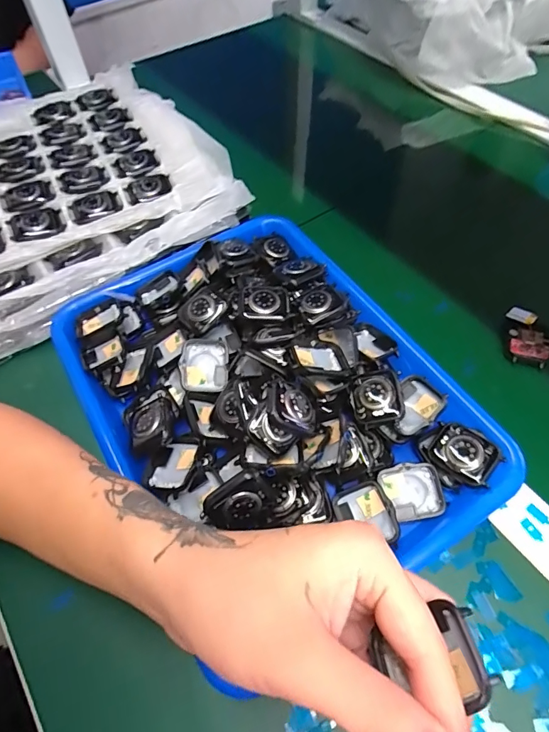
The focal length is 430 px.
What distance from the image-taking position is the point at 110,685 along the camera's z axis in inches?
10.30

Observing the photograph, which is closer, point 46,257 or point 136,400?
point 136,400

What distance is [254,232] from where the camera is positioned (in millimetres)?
429

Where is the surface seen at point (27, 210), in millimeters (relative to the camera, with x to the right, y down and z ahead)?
(-240, -151, 417)

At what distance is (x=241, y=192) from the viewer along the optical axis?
429 millimetres

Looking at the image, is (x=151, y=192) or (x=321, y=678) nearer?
(x=321, y=678)

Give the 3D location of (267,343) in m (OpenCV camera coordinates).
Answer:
(-0.006, -0.018, 0.336)

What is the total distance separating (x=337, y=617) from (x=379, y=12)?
0.806 metres

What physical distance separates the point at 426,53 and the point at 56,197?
1.722 feet

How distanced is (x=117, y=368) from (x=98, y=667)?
211 millimetres

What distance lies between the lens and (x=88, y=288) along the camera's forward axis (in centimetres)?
38.6

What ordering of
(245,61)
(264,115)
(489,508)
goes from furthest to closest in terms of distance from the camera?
1. (264,115)
2. (245,61)
3. (489,508)

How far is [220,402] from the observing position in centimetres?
32.9

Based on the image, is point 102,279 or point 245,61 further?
point 245,61

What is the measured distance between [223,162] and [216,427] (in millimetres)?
278

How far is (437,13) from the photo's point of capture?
0.563 meters

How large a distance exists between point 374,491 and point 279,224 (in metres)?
0.274

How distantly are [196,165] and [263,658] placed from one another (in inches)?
16.52

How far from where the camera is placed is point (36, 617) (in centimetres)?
27.4

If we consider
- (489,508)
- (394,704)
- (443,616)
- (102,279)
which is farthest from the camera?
(102,279)

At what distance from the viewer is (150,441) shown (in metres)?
0.318

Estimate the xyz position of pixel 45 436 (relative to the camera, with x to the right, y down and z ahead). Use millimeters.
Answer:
(-135, 42, 252)

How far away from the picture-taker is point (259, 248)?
413 mm
